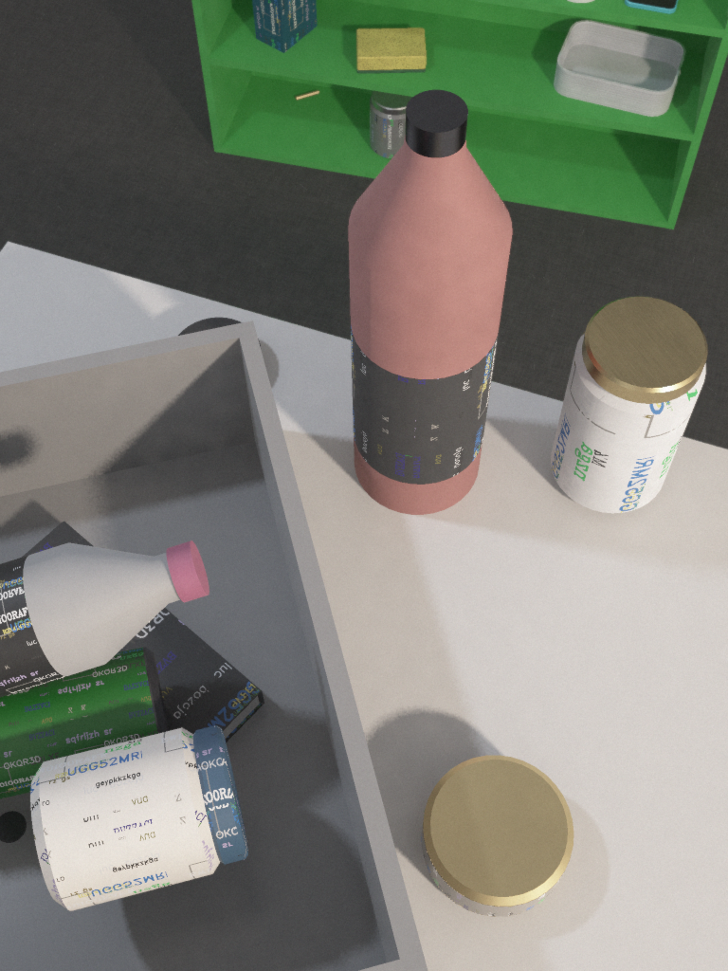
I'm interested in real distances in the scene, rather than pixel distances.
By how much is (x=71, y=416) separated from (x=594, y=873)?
1.400 ft

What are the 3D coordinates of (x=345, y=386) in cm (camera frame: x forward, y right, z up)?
(86.7, -1.4, 7.3)

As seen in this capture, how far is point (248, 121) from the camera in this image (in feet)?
7.187

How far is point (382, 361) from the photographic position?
0.676 m

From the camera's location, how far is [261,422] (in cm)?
70.5

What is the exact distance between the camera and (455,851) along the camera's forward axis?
2.154 feet

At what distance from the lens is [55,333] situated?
2.934 ft

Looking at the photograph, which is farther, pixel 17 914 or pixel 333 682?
pixel 17 914

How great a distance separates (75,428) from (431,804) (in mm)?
331

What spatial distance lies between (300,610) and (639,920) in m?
0.265

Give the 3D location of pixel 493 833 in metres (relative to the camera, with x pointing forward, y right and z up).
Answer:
(0.661, 0.072, -0.194)

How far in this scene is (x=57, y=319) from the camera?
90.2 centimetres

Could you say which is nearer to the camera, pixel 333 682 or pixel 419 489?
pixel 333 682

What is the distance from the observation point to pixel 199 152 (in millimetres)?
2169

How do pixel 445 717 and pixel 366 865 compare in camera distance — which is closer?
pixel 366 865

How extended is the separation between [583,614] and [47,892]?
1.208 feet

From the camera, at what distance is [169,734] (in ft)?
2.034
